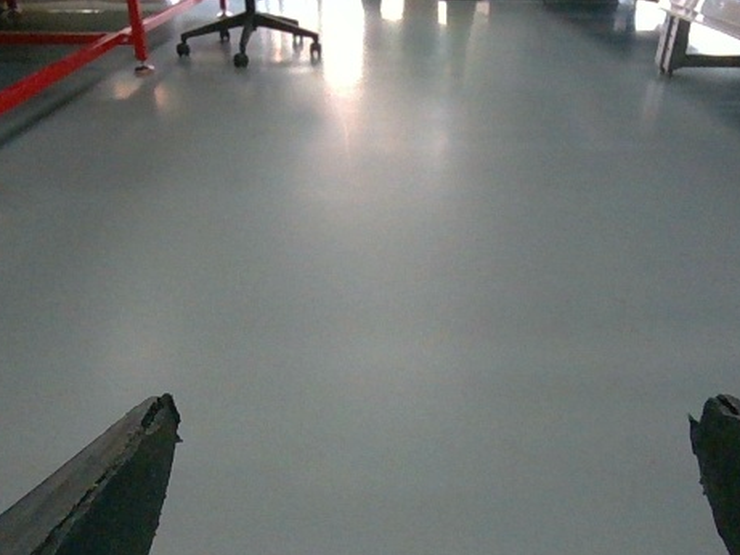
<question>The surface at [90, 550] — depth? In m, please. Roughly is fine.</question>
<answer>roughly 0.08m</answer>
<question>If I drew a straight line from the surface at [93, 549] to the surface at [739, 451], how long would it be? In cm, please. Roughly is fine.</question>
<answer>roughly 9cm</answer>
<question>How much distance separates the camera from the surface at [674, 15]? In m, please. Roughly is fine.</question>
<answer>roughly 2.32m</answer>
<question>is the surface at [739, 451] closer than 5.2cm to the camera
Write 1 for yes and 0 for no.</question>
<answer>0</answer>
